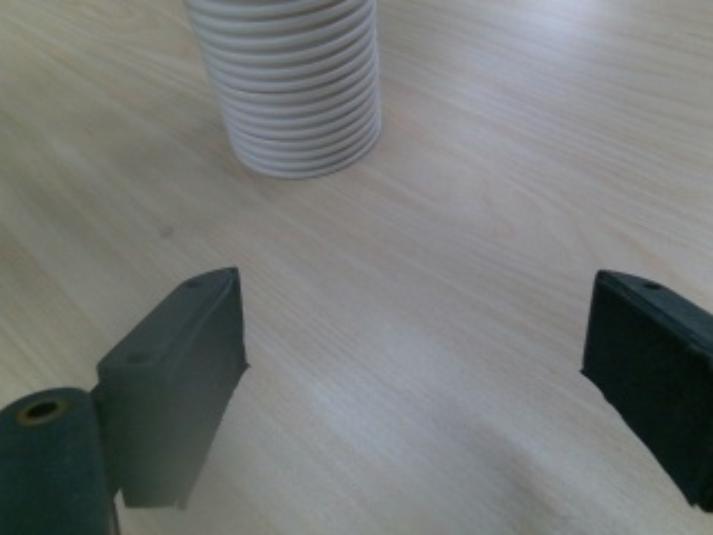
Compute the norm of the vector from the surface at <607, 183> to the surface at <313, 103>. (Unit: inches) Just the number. 4.8
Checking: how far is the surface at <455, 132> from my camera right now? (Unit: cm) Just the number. 22.3
